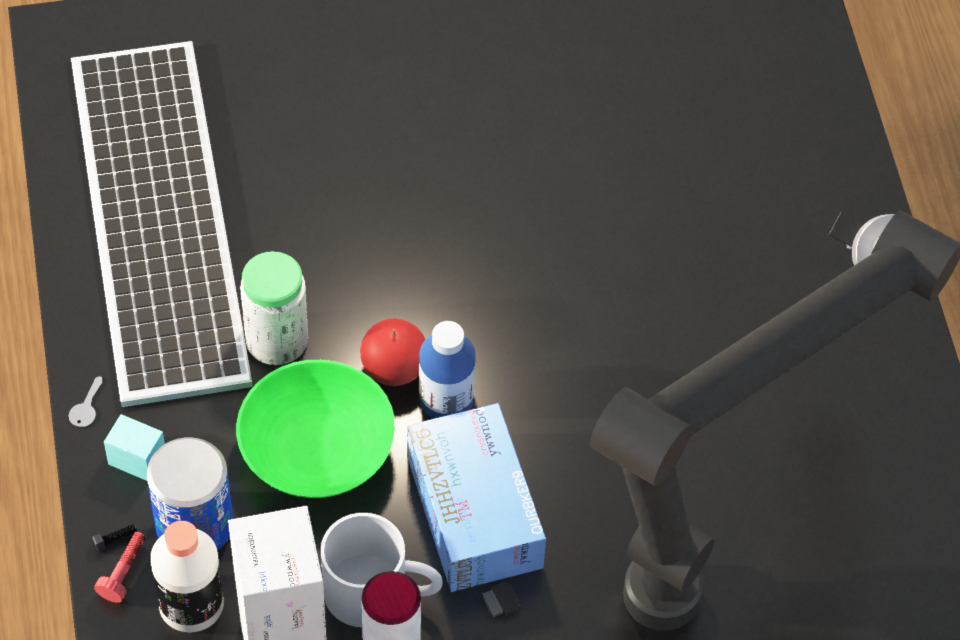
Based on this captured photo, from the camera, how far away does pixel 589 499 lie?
2574 millimetres

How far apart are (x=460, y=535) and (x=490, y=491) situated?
0.180ft

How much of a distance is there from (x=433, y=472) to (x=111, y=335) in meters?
0.37

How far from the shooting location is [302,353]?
265.5cm

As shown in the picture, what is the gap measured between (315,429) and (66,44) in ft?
1.82

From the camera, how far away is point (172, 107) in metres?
2.79

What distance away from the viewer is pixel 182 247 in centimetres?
270.4

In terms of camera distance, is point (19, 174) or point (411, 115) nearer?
point (411, 115)

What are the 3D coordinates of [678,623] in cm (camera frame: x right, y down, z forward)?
(18.6, 28.5, 248.9)

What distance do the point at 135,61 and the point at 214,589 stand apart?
65.9 cm

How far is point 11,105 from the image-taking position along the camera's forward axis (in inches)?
145.53

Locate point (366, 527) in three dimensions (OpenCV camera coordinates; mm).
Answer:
(-106, 194, 2484)

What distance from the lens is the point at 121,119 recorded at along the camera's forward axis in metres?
2.79

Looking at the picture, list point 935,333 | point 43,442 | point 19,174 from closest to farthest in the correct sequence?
point 935,333, point 43,442, point 19,174

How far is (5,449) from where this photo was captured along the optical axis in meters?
3.40

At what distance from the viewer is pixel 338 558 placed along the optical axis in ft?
8.25

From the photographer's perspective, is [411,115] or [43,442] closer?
[411,115]
